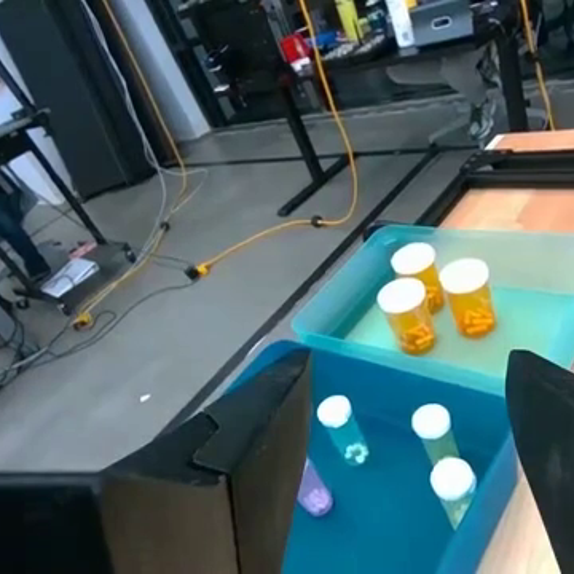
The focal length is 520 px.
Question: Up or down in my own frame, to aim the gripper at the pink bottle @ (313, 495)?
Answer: down

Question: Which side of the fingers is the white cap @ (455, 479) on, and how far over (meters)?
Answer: right 0.048 meters

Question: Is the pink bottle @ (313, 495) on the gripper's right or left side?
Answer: left

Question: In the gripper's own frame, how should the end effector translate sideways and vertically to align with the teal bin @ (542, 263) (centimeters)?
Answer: right 16.7 centimeters, down 9.3 centimeters

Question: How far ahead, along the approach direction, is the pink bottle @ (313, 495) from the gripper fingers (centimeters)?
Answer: 22.4 centimeters

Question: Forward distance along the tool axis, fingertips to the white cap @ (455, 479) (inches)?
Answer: 6.8 inches

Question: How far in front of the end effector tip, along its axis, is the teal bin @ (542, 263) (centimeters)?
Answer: 39.5 centimeters

